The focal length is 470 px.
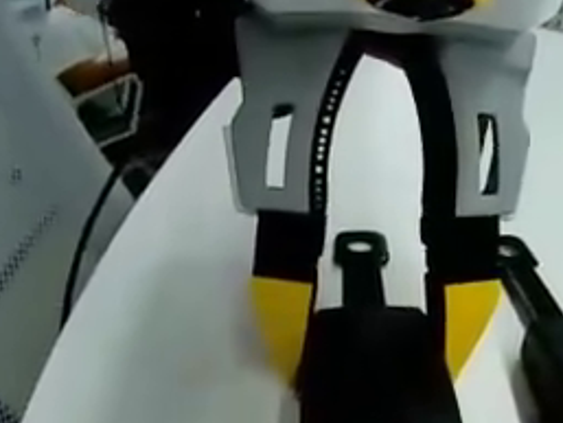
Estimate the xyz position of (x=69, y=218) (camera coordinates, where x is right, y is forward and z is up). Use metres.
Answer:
(-0.135, 0.276, 0.003)

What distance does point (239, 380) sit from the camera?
176 mm

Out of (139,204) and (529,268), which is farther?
(139,204)

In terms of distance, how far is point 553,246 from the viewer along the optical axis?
241 millimetres

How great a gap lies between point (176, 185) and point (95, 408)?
190 millimetres

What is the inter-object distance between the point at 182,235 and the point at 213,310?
0.072m

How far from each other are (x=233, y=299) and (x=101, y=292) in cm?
7.6

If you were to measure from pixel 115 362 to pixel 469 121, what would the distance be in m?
0.173

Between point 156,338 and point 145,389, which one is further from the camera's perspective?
point 156,338

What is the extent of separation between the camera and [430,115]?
0.155 m

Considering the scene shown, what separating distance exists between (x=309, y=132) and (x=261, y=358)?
0.096 m

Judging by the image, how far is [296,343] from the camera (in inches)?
6.28

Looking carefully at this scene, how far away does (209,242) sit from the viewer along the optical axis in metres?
0.264

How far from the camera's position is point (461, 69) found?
0.143 meters

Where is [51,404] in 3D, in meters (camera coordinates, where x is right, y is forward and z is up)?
(-0.104, 0.174, -0.075)

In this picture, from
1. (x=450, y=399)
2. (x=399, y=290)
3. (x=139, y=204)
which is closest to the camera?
(x=450, y=399)

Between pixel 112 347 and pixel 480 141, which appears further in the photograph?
pixel 112 347

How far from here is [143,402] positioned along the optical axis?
0.562 ft

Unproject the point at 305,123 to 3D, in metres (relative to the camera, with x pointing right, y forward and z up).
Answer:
(0.007, 0.144, 0.028)

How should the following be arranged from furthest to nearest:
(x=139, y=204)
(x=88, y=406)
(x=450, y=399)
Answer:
(x=139, y=204) > (x=88, y=406) > (x=450, y=399)

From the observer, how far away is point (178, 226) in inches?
11.11

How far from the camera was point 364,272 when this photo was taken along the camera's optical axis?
21.6 cm

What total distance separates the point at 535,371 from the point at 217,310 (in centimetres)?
14.3
